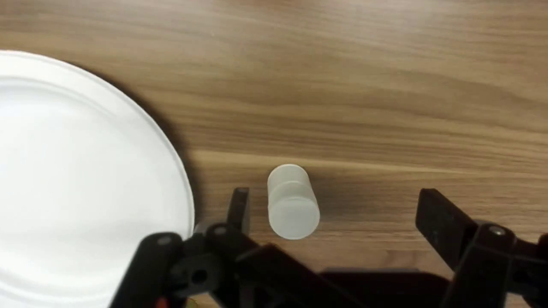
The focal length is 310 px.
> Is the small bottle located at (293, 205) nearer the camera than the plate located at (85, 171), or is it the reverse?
the small bottle
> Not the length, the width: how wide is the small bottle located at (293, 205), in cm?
about 3.1 centimetres
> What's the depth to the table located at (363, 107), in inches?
about 8.9 inches
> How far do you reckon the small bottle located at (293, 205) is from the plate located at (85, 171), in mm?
about 162 millimetres
